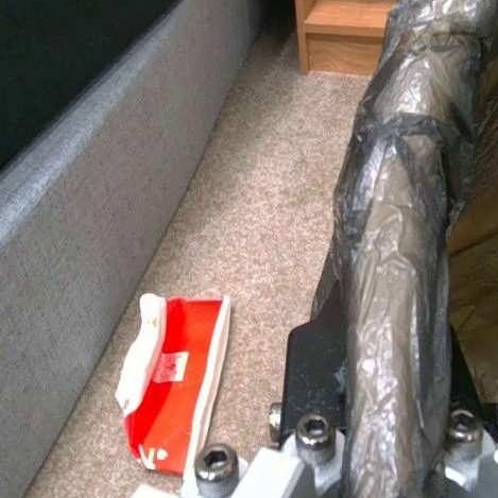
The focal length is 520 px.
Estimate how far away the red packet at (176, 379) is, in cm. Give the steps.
Physical span: about 9.9 cm
Edges: (122, 367), (217, 389)
Span in the image = sqrt((217 - 122)^2 + (389 - 367)^2) = 98 px
Distance = focal length * physical span / span in the image = 520 * 9.9 / 98 = 52.5 cm
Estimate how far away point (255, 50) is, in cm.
89.5
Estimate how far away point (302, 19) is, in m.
0.843
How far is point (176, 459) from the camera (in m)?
0.493
